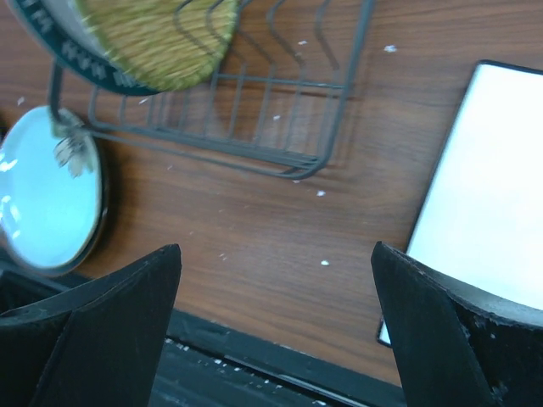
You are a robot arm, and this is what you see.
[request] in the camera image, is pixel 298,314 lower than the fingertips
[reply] Yes.
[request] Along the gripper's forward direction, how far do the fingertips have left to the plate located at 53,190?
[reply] Around 203 mm forward.
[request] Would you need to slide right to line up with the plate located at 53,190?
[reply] no
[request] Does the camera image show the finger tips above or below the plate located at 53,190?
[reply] The finger tips appear below the plate located at 53,190 in the camera image.
